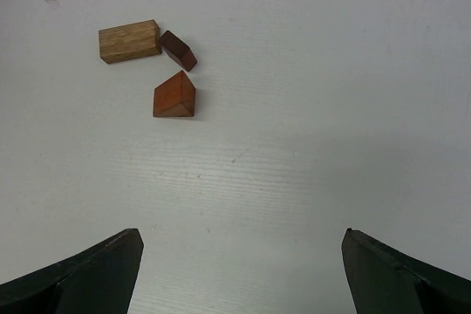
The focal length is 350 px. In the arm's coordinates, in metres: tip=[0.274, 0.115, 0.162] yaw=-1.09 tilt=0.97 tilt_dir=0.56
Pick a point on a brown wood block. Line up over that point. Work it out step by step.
Brown wood block: pixel (133, 41)
Spot straight below the gripper: (265, 232)
Offset right in the picture ≈ -0.124 m
Offset up in the picture ≈ 0.183 m
Picture right, in the arm's axes = (cos(yaw), sin(yaw)) = (cos(-1.09), sin(-1.09)) = (0.462, -0.887)
Picture up, in the arm's axes = (-sin(yaw), cos(yaw)) = (0.887, 0.462)
Move = offset right * picture right + offset up * picture up = -0.124 * (0.462, -0.887) + 0.183 * (0.887, 0.462) = (0.105, 0.195) m
Goal = tip + move = (0.274, 0.115) + (0.105, 0.195) = (0.379, 0.310) m
Distance to move = sqrt(0.105^2 + 0.195^2) = 0.221 m
Lined up before moving (within 0.02 m)? 0.221 >= 0.02, so no
